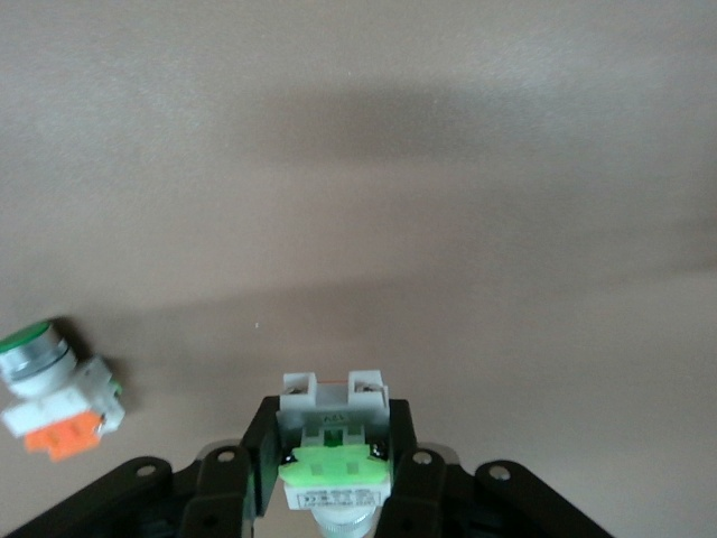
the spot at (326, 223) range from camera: 225 millimeters
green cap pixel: (25, 335)
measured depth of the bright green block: 142 millimeters
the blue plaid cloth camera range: blue plaid cloth not found
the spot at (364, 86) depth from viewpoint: 206 millimeters
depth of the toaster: not found
